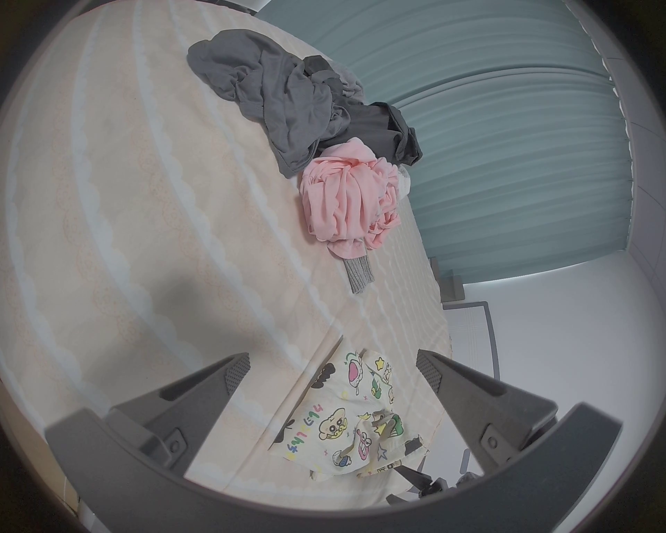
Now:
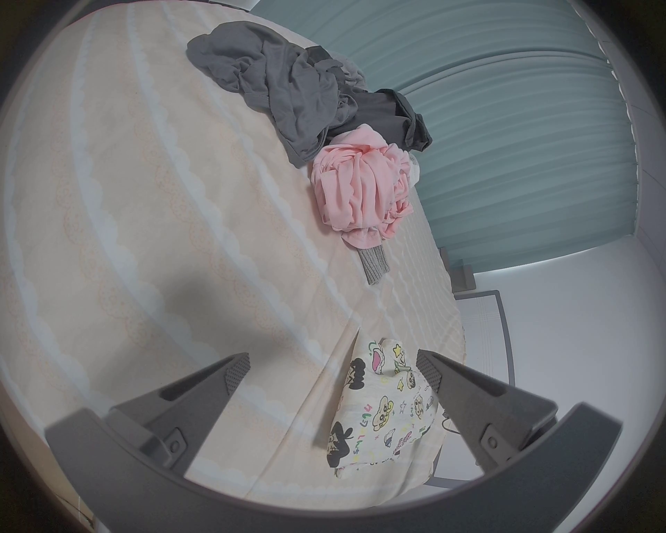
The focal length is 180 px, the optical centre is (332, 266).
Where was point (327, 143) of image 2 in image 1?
[317, 154]
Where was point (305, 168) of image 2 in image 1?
[295, 178]
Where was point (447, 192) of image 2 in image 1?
[440, 204]
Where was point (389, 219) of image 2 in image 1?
[377, 229]
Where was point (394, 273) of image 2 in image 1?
[380, 283]
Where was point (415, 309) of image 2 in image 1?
[400, 318]
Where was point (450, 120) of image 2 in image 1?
[446, 133]
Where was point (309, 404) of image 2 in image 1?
[287, 406]
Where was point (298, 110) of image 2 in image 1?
[290, 121]
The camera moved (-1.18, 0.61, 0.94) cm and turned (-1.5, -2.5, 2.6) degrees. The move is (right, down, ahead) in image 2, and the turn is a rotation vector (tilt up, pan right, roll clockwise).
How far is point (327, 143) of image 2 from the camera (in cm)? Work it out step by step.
Match in image 1: (317, 154)
Lens distortion: too large to triangulate
Estimated depth ~ 25.4 cm
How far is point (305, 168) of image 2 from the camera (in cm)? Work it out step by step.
Match in image 1: (295, 178)
Lens distortion: too large to triangulate
Estimated depth ~ 23.8 cm
